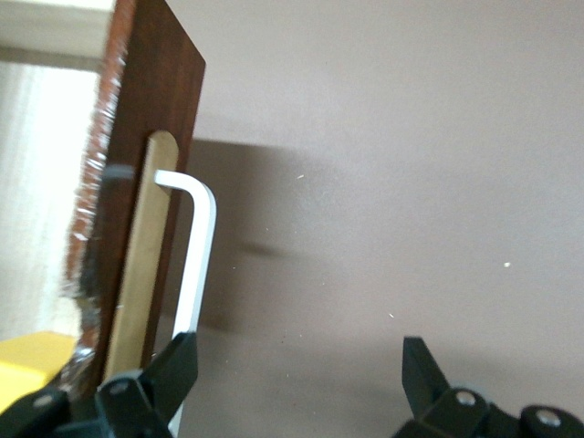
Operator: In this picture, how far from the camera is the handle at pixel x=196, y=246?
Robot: 15.3 cm
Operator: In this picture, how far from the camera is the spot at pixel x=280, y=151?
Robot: 32.1 cm
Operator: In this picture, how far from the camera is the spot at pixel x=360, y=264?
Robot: 30.4 cm
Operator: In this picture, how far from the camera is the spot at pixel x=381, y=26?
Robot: 31.6 cm
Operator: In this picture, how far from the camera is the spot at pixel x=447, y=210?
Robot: 29.6 cm
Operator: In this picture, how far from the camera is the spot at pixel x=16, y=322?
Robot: 23.8 cm
